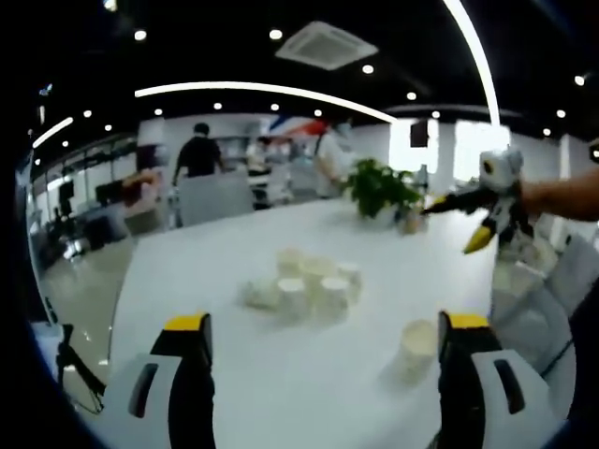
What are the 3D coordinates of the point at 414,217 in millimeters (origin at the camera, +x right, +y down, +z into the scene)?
(423, -56, 823)

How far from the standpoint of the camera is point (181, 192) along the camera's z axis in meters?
0.893

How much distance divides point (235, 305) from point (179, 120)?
199.76 inches

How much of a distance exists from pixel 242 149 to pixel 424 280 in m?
5.020

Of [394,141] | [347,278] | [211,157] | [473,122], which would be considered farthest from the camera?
[394,141]

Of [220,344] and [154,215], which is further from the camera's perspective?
[154,215]

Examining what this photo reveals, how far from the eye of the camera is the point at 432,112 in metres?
3.849

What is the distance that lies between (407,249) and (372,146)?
5.552 metres

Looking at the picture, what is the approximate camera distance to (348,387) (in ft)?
0.749

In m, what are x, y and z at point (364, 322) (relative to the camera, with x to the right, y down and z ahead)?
(0.091, 0.186, 0.367)

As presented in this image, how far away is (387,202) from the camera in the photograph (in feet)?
2.751

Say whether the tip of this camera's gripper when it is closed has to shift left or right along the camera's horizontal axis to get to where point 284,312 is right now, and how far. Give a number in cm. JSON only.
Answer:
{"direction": "left", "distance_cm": 6.3}

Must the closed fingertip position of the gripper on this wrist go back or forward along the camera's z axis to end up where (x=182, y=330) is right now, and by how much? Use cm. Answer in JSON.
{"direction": "back", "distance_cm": 5.1}

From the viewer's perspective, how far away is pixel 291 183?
9.429ft

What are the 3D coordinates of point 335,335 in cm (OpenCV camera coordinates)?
(3.0, 19.7, 33.6)

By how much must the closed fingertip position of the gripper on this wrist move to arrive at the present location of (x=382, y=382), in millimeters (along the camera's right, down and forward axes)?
(100, 185, 107)

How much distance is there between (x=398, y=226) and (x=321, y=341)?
738 mm

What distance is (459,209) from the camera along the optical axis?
0.917ft

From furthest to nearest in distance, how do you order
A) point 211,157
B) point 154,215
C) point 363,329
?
point 211,157 → point 154,215 → point 363,329

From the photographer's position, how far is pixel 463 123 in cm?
342.9

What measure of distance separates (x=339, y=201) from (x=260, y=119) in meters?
4.408

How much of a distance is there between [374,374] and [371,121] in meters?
6.303

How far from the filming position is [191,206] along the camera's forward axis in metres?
0.938

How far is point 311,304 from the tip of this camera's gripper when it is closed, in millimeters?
287

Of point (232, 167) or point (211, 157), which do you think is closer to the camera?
point (211, 157)

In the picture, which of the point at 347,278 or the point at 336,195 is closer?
the point at 347,278

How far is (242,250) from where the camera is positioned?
0.668 metres
